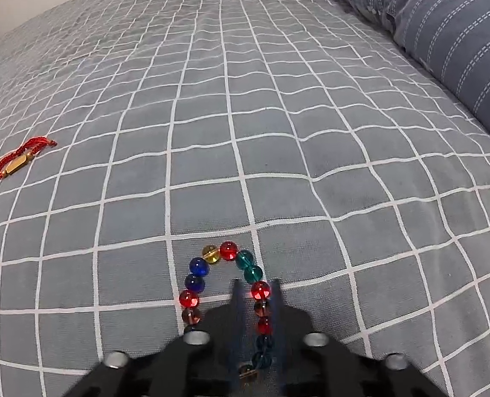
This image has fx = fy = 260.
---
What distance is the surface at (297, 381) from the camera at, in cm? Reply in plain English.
The surface at (297, 381) lies at roughly 5.7 centimetres from the camera.

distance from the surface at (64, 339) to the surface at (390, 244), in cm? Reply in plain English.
The surface at (64, 339) and the surface at (390, 244) are 20.9 centimetres apart.

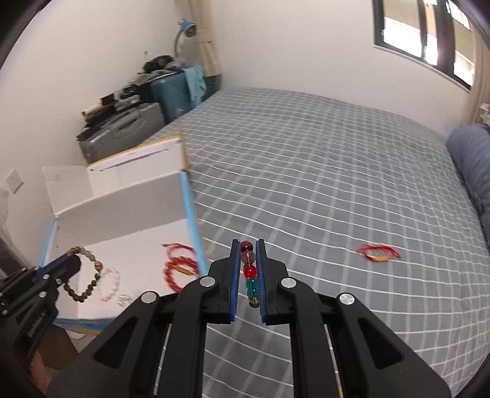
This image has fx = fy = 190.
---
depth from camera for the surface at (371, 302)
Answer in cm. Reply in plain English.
The depth of the surface at (371, 302) is 23.5 centimetres.

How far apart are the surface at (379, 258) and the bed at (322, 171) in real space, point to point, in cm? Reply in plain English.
The Euclidean distance from the surface at (379, 258) to the bed at (322, 171) measures 30.2 centimetres.

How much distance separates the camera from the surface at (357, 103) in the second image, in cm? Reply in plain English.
The photo places the surface at (357, 103) in the second image at a depth of 85.9 centimetres.

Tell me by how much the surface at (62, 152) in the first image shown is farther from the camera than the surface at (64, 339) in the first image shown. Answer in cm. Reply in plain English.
The difference in camera distance, the surface at (62, 152) in the first image shown minus the surface at (64, 339) in the first image shown, is 8.8 centimetres.

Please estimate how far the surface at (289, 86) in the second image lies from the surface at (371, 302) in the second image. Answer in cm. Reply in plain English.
The estimated distance from the surface at (371, 302) in the second image to the surface at (289, 86) in the second image is 114.9 centimetres.

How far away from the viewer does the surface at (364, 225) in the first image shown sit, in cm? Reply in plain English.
The range from the camera to the surface at (364, 225) in the first image shown is 15.3 centimetres.

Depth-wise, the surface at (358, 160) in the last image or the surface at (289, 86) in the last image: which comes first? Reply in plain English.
Of the surface at (358, 160) in the last image and the surface at (289, 86) in the last image, the shallower in depth is the surface at (358, 160) in the last image.

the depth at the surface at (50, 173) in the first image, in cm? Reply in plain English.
Relative to the camera, the surface at (50, 173) in the first image sits at a depth of 18.4 centimetres.

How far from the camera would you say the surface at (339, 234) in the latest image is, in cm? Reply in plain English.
The surface at (339, 234) in the latest image sits 35.2 centimetres from the camera.

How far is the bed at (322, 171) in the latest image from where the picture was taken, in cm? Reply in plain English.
The estimated depth of the bed at (322, 171) in the latest image from the camera is 51.7 centimetres.

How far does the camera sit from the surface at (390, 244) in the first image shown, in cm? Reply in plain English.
The distance between the camera and the surface at (390, 244) in the first image shown comes out to 14.4 centimetres.

